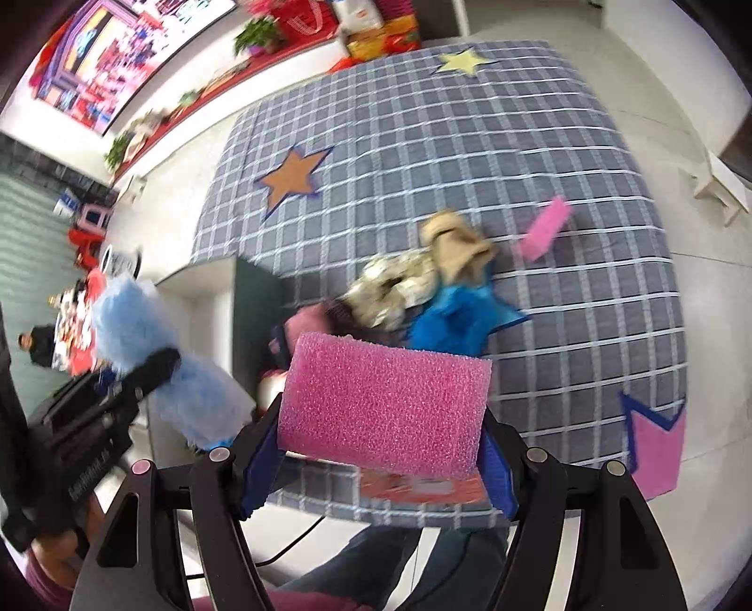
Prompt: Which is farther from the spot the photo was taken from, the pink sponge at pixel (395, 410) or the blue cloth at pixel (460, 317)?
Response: The blue cloth

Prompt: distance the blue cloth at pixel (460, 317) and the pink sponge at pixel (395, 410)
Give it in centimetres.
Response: ~18.7 centimetres

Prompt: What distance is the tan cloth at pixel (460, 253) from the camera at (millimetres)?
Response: ~260 millimetres

